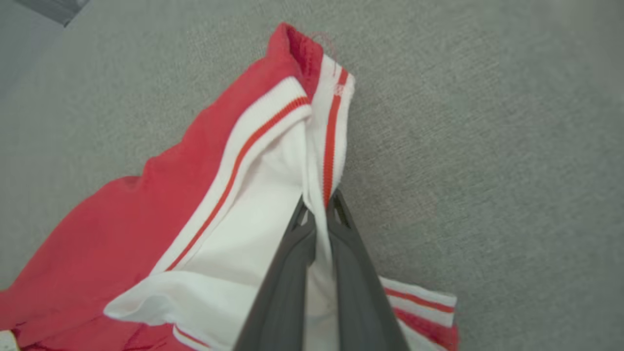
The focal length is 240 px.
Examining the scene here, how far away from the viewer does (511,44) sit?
0.116 meters

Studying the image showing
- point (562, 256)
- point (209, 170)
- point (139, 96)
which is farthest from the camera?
point (139, 96)

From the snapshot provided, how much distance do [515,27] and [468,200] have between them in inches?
3.56

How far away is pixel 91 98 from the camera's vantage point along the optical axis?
19.1 centimetres

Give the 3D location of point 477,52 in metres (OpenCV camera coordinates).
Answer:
(0.085, -0.062, 0.120)

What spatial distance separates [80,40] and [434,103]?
0.298m

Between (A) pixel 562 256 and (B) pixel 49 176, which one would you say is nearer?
(A) pixel 562 256

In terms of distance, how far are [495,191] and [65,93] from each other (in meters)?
0.330

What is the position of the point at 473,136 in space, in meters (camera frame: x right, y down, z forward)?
(0.080, -0.018, 0.117)

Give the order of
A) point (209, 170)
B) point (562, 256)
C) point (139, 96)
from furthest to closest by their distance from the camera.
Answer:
point (139, 96), point (209, 170), point (562, 256)

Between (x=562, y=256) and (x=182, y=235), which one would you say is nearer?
(x=562, y=256)

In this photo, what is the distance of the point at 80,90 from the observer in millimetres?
198

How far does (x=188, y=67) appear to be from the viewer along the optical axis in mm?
164

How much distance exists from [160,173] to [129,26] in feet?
0.426

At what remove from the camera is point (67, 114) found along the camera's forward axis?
0.199m

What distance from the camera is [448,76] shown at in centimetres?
12.2

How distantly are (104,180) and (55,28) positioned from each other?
19.2cm

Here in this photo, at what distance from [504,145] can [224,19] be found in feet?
0.599

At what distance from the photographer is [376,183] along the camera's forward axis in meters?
0.126

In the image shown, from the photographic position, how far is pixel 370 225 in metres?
0.126

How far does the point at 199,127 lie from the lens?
15.2cm

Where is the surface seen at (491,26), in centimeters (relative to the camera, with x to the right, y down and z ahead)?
(9.3, -7.6, 11.9)

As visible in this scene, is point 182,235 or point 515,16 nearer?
point 515,16
